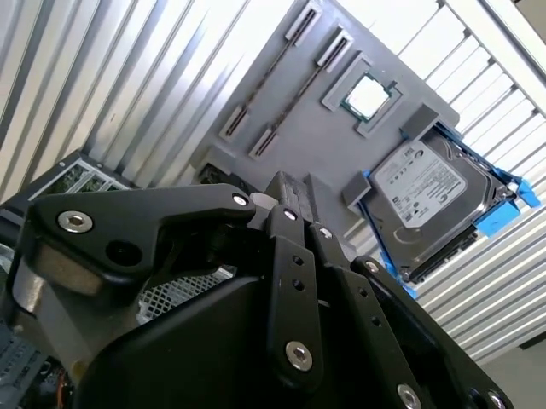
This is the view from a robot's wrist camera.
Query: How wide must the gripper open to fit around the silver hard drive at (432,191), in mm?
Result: Maybe 100 millimetres.
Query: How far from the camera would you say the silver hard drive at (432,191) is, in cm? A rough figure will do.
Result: Around 28 centimetres.
